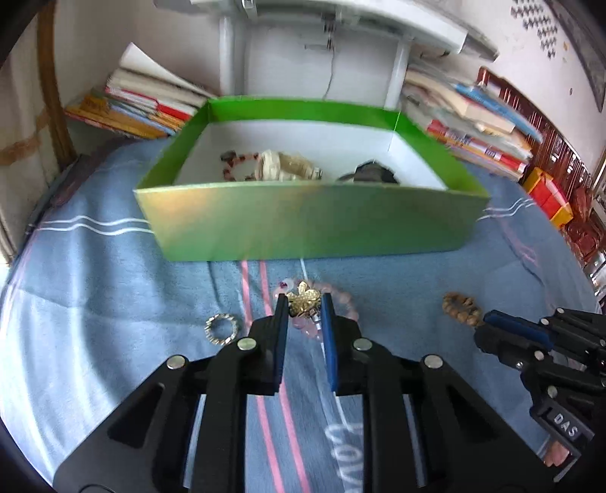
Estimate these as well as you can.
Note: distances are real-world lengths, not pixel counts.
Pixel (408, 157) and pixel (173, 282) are 30.5 centimetres apart.
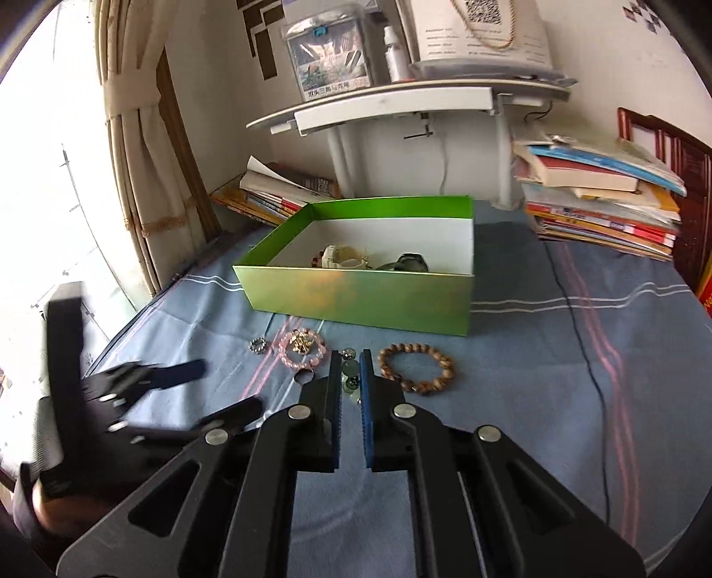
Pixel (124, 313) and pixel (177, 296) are 20.0 centimetres apart.
